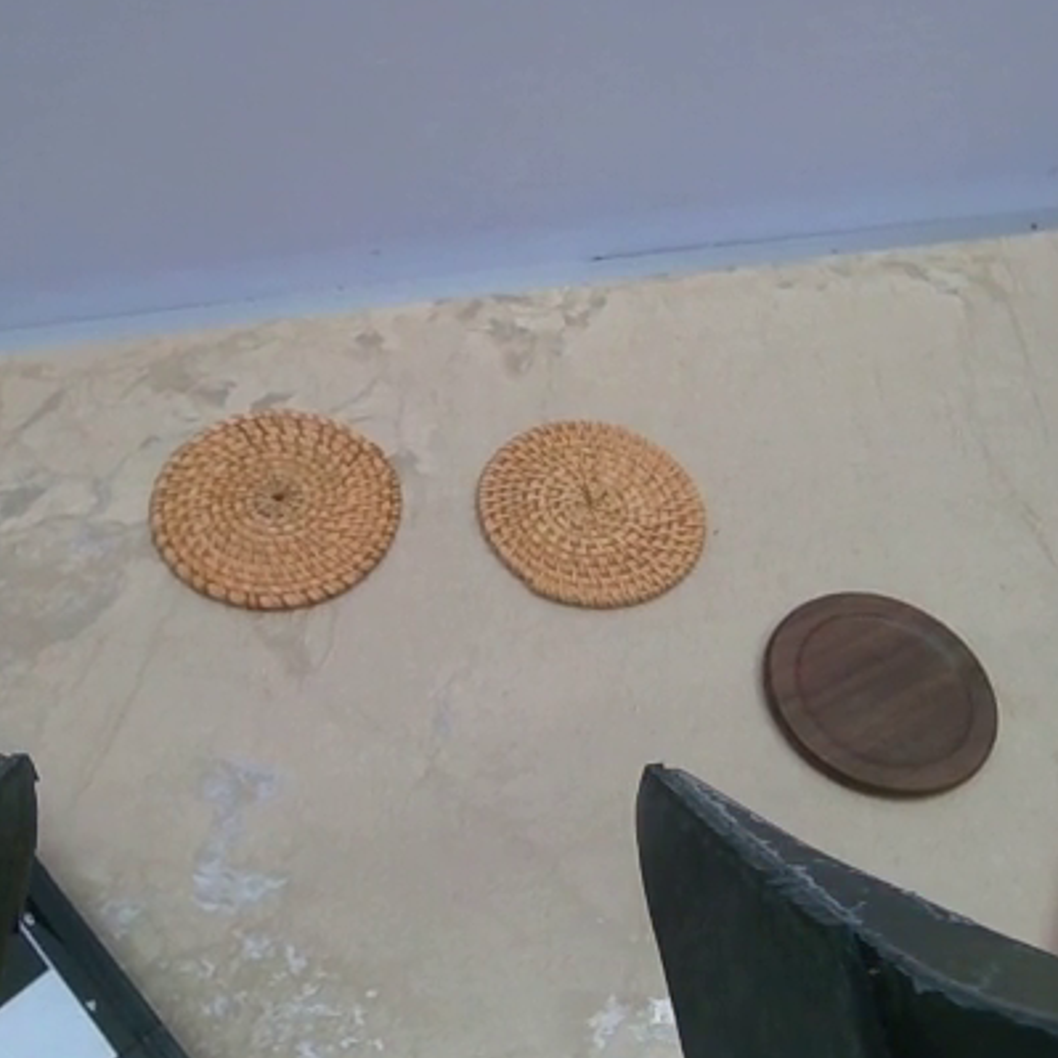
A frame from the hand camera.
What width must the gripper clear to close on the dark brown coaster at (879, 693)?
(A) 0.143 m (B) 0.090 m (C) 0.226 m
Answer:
B
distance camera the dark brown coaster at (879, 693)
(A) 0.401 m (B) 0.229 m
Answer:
A
